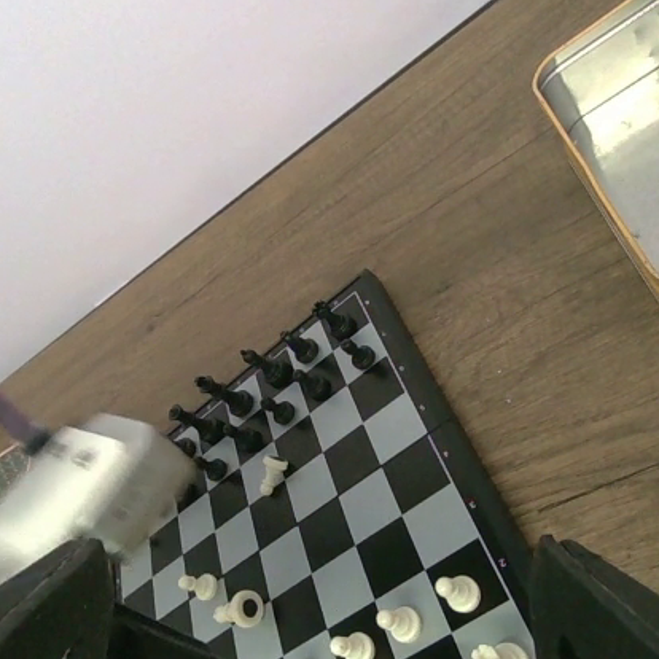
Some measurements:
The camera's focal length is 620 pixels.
Where is the board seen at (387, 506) left-right relative to the gripper fingers, and how far?
(A) left by 1.5 inches (B) right by 1.5 inches
(B)
Range to the board?
(A) 13.1 inches (B) 26.6 inches
(A)
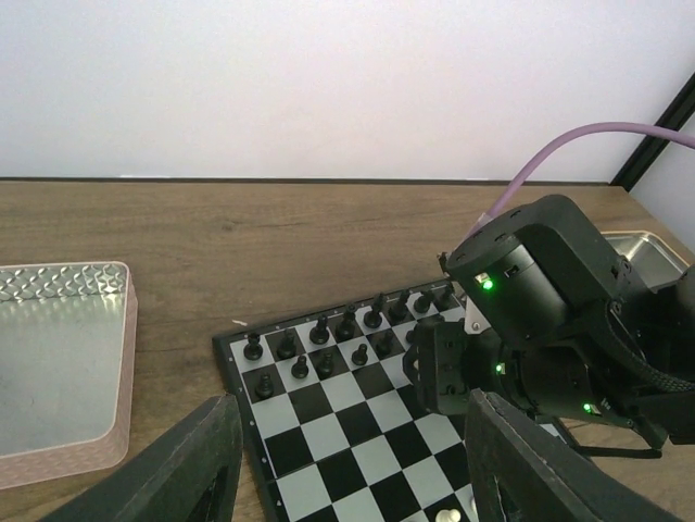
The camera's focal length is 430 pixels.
Where is the board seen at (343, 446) left-right relative to the gripper fingers, and how far?
Left by 0.3 inches.
Range to the board?
(A) 5.1 inches (B) 13.7 inches (C) 8.4 inches (D) 3.1 inches
(B)
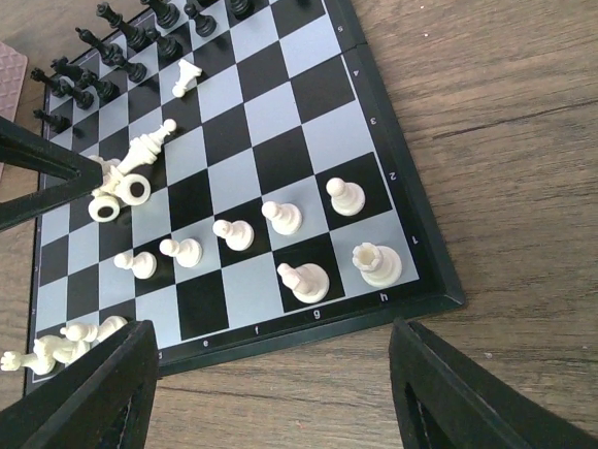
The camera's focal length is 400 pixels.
Where is the board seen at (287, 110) left-right relative to the gripper fingers, and how far?
Right by 0.3 inches.
Range to the board?
(A) 18.0 inches (B) 9.0 inches
(B)
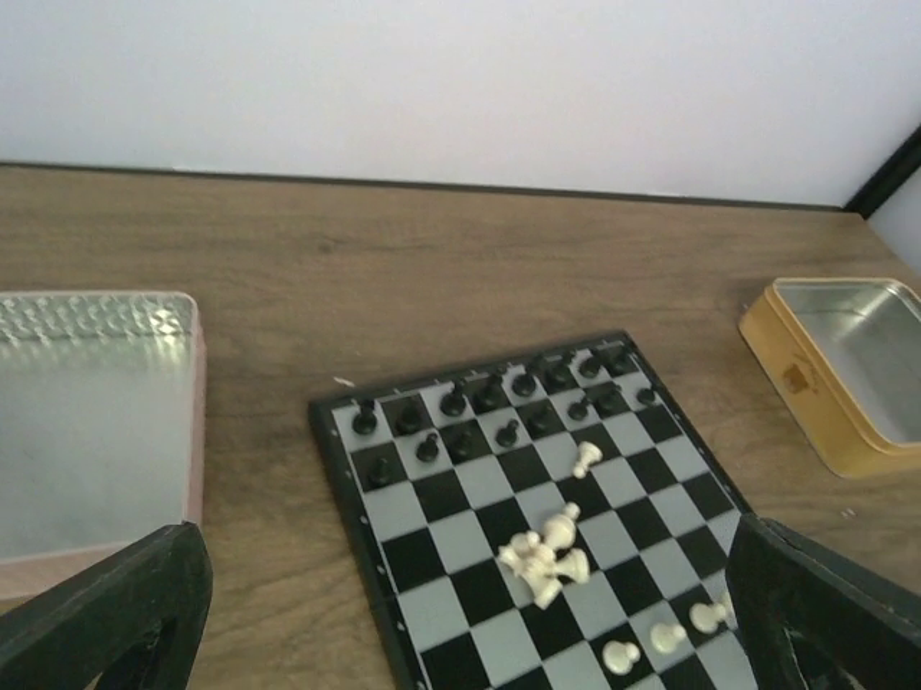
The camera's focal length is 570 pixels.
Where is the board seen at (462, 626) left-right relative to the gripper fingers, and how far?
Left by 0.1 inches.
Range to the board?
(A) 12.6 inches (B) 22.0 inches (C) 4.1 inches (D) 7.2 inches
(A)
